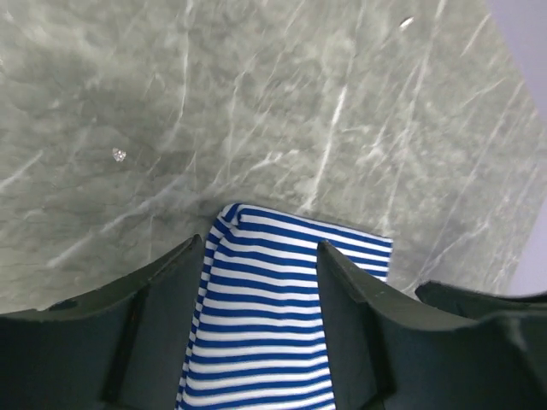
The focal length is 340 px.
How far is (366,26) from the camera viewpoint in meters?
0.25

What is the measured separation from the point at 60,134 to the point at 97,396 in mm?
136

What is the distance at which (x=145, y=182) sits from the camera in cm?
18.6

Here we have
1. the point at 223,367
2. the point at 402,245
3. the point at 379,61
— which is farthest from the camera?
the point at 402,245

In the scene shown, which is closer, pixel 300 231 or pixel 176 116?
pixel 176 116

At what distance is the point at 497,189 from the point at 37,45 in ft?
1.86

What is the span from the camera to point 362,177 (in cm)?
29.9

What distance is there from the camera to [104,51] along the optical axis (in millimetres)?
158

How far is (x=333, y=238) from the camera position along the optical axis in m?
0.29

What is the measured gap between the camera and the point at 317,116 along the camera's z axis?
249mm

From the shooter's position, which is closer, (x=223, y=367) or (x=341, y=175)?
(x=223, y=367)

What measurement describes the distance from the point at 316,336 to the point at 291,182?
0.463 ft

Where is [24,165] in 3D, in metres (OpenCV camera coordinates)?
(-0.113, -0.019, 0.151)

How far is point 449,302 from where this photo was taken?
289mm

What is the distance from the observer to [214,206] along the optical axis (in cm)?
21.7

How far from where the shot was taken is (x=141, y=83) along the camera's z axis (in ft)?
0.56

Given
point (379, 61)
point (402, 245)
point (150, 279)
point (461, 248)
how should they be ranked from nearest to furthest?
point (150, 279), point (379, 61), point (402, 245), point (461, 248)

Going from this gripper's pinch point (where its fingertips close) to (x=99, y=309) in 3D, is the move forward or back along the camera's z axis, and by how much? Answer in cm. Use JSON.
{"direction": "back", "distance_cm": 7.9}

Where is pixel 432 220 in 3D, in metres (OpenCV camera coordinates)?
(0.193, 0.016, 0.399)

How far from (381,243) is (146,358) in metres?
0.30

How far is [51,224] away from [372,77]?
248 millimetres

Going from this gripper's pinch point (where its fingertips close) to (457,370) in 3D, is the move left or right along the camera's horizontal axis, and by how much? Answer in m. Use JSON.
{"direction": "right", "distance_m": 0.025}

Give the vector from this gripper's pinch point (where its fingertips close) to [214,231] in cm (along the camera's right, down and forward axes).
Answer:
(-3.2, -0.2, 7.0)

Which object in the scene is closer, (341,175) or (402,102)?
(341,175)

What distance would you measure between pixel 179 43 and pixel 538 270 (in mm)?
792

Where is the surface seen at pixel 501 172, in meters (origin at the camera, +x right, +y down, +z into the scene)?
(0.340, -0.051, 0.491)

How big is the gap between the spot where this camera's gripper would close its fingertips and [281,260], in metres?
0.11
